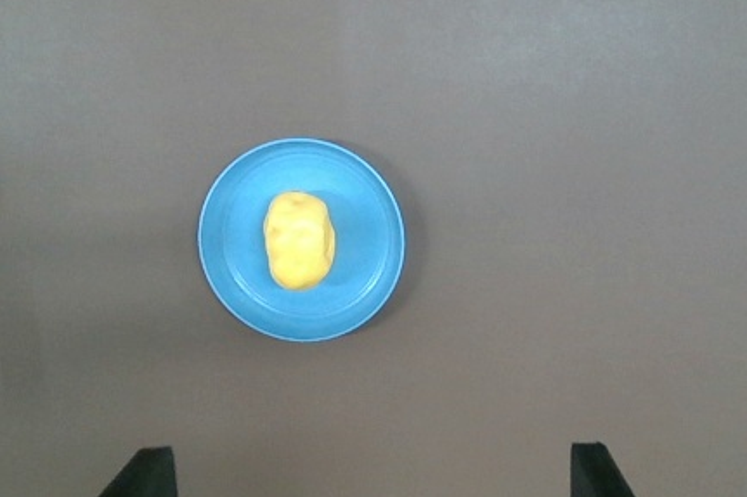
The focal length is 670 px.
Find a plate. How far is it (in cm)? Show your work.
Pixel: (366, 267)
Endpoints: (198, 240), (404, 240)
Apparent size = 404 - 198 = 206 px
Real size: about 19.8 cm
Depth = focal length * real size / apparent size = 670 * 19.8 / 206 = 64.4 cm
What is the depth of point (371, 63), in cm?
63.4
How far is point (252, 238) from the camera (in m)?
0.653
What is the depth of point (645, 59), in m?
0.628
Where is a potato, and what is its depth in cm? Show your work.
Pixel: (300, 239)
Endpoints: (299, 193), (299, 290)
Apparent size = 290 - 193 = 97 px
Real size: about 8.9 cm
Depth = focal length * real size / apparent size = 670 * 8.9 / 97 = 61.5 cm
